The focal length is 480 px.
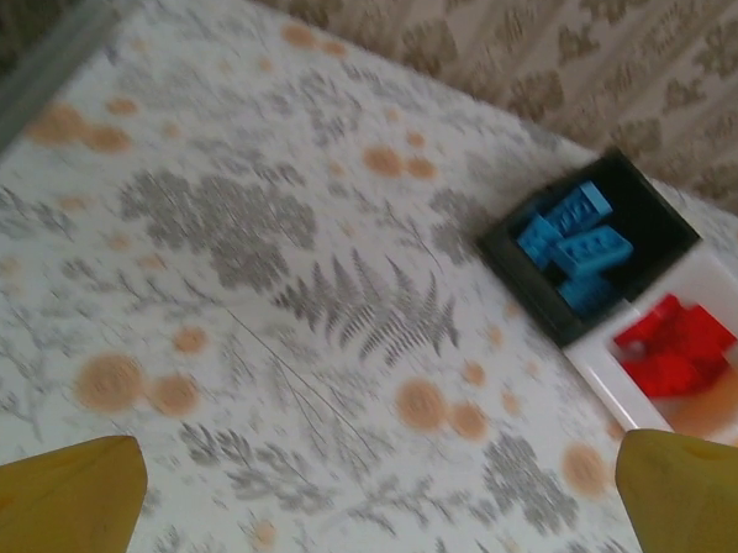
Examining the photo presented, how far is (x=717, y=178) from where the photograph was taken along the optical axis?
618mm

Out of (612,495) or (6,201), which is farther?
(612,495)

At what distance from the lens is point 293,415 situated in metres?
0.335

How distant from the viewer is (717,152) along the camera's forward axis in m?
0.587

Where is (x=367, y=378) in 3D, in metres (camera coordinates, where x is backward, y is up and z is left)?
(-0.364, -0.077, 0.001)

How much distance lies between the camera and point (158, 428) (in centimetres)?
30.5

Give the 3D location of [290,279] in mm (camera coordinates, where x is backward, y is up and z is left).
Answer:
(-384, -3, 62)

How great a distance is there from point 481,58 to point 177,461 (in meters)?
0.510

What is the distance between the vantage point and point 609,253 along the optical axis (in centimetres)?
43.8

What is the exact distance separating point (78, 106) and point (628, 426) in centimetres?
52.1

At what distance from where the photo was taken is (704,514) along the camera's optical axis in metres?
0.070

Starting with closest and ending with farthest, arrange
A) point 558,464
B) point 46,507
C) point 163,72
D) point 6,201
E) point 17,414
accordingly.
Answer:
point 46,507 → point 17,414 → point 6,201 → point 558,464 → point 163,72

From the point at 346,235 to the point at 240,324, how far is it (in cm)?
12.3

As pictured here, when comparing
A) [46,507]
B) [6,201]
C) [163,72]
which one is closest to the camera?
[46,507]

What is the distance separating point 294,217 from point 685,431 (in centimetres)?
37.1

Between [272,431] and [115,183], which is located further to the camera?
[115,183]

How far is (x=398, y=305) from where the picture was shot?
40.3 centimetres

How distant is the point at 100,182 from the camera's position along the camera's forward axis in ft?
1.225

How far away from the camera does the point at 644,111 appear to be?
1.849 feet

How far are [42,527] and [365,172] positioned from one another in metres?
0.420

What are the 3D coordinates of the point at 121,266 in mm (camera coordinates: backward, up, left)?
(-347, 8, 179)

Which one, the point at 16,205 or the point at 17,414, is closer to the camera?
the point at 17,414

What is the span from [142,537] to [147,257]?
0.613ft
